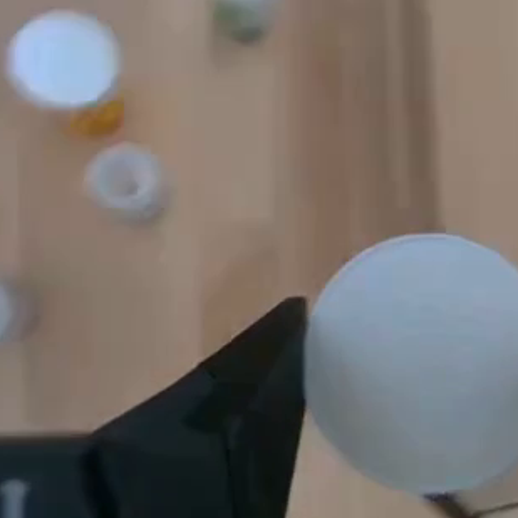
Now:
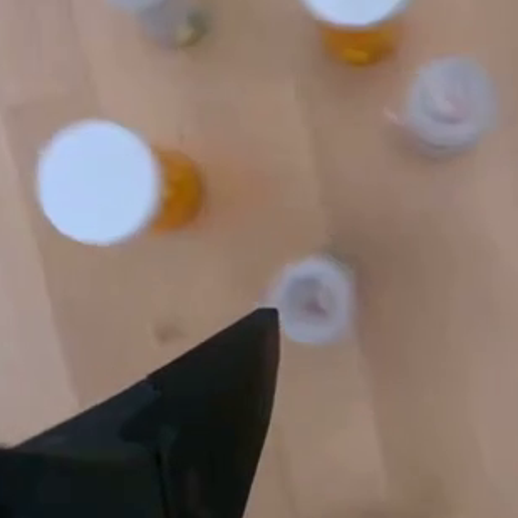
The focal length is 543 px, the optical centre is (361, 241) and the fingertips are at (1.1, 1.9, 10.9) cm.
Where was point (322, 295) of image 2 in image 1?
out of view
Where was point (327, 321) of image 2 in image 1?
out of view
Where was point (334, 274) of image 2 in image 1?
out of view
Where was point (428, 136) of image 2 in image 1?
[100, 199]
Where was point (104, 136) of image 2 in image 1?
out of view
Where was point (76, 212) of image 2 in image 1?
out of view
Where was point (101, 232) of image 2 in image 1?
out of view
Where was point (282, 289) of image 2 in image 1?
out of view
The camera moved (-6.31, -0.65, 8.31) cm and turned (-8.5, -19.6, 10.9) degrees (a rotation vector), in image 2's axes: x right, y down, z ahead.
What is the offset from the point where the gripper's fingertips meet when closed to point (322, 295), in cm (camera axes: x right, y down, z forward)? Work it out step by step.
Same point in image 1: out of view, so can't triangulate
Depth ≈ 20.1 cm
Right of the camera = (x − centre x) × depth ÷ focal length = (322 − 361) × 20.1 ÷ 543 = -1.4 cm
Down from the camera = (y − centre y) × depth ÷ focal length = (295 − 241) × 20.1 ÷ 543 = 2.0 cm
From the fingertips = (right, down, depth) − fingertips = (-1.4, 2.0, 20.1) − (1.1, 1.9, 10.9) = (-2.5, 0.1, 9.2) cm
Is that point where the fingertips would close? no
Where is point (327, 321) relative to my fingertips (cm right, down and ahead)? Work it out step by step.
Same point in image 1: out of view, so can't triangulate
Depth ≈ 20.2 cm
Right of the camera = (x − centre x) × depth ÷ focal length = (327 − 361) × 20.2 ÷ 543 = -1.3 cm
Down from the camera = (y − centre y) × depth ÷ focal length = (321 − 241) × 20.2 ÷ 543 = 3.0 cm
From the fingertips = (right, down, depth) − fingertips = (-1.3, 3.0, 20.2) − (1.1, 1.9, 10.9) = (-2.4, 1.1, 9.3) cm
Is that point where the fingertips would close? no
